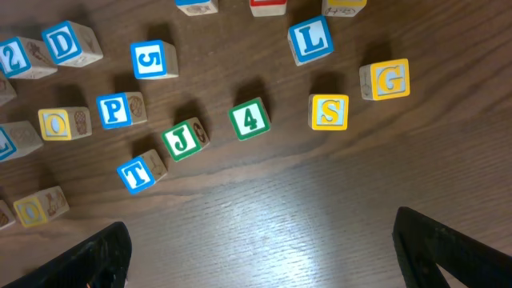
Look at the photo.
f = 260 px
The axial distance from the jaws to the yellow block near column 54, row 117 is 0.158 m.
In the pointing direction, the distance still to close between the jaws and the small wooden cube near column 42, row 206 is 0.141 m.
Aligning the claw with the yellow cube near column 385, row 75 in the end effector's frame takes 0.107 m right and 0.033 m up.
The lateral correction needed for the yellow block near column 54, row 117 is to the left.
Ignoring sideways offset, the yellow cube near column 385, row 75 is ahead of the fingertips along the tool axis by 0.144 m.
